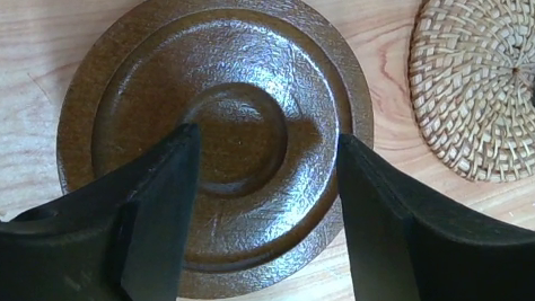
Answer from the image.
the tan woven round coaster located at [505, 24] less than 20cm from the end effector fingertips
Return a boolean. true
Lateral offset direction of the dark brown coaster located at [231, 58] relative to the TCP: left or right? left
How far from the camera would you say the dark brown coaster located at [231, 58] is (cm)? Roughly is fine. 15cm
